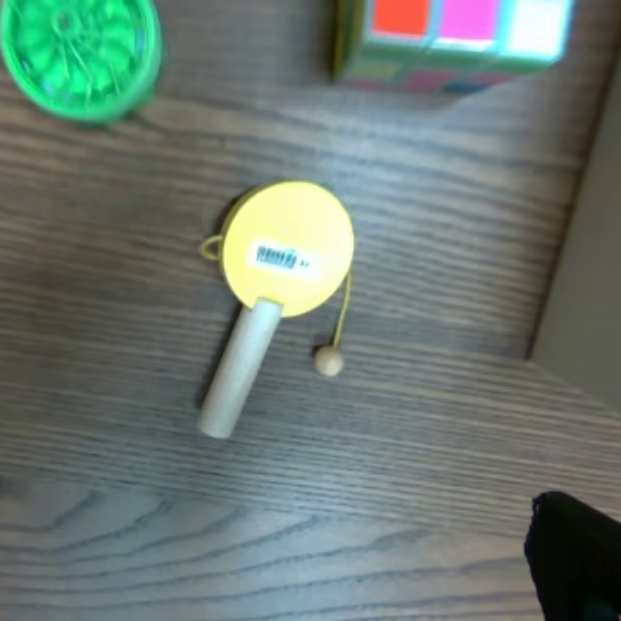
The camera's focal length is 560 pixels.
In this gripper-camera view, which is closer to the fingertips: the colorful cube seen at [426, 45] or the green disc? the colorful cube
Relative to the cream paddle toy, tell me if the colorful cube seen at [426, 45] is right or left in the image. right
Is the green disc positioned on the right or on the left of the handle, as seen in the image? left
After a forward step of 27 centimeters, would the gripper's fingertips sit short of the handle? no
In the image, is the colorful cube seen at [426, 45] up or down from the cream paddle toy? up
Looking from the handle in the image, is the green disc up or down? up
